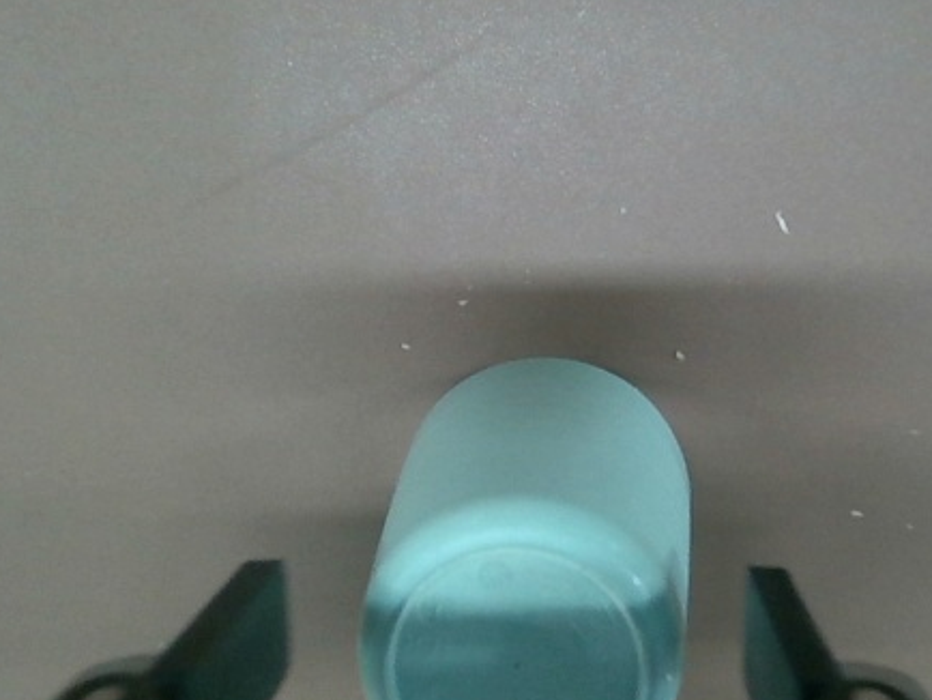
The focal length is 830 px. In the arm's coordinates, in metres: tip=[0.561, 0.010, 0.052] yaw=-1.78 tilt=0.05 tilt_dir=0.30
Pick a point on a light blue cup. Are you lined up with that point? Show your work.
Light blue cup: pixel (527, 591)
Going straight down, the gripper lands at: (524, 591)
Gap right in the picture ≈ 0.003 m
Gap up in the picture ≈ 0.013 m
Picture right, in the arm's axes = (cos(yaw), sin(yaw)) = (cos(-1.78), sin(-1.78)) = (-0.208, -0.978)
Picture up, in the arm's axes = (-sin(yaw), cos(yaw)) = (0.978, -0.208)
Move = gap right · picture right + gap up · picture up = 0.003 · (-0.208, -0.978) + 0.013 · (0.978, -0.208) = (0.012, -0.006) m
New position = tip + move = (0.561, 0.010) + (0.012, -0.006) = (0.573, 0.004) m
Distance to move = √(0.012² + (-0.006)²) = 0.013 m
Lined up (within 0.02 m)? 0.013 < 0.02, so yes
